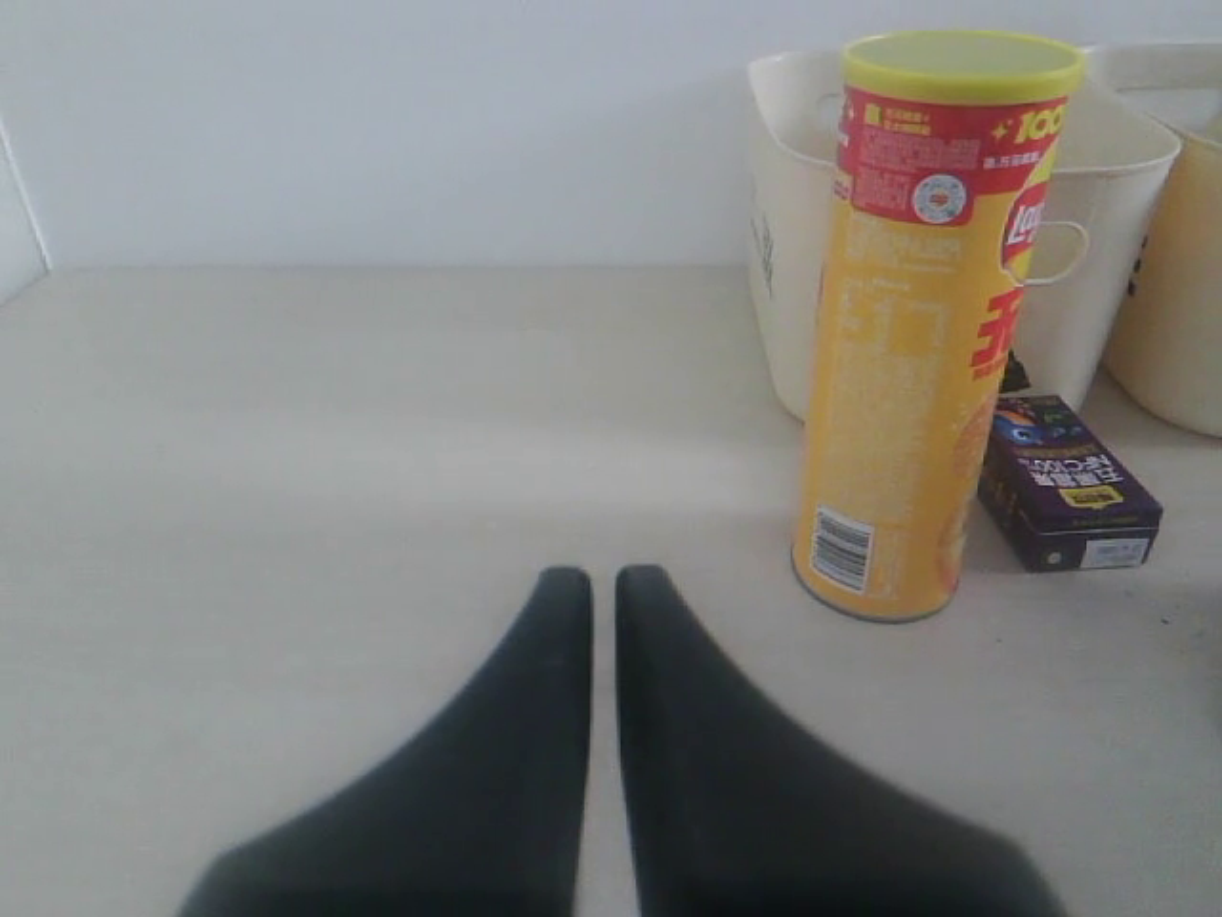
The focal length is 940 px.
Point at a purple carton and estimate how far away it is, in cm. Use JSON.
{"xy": [1072, 511], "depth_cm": 36.9}
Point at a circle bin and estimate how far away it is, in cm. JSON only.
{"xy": [1165, 348], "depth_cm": 46.2}
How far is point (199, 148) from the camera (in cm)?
64.5
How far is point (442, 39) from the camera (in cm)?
60.0
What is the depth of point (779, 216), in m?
0.45
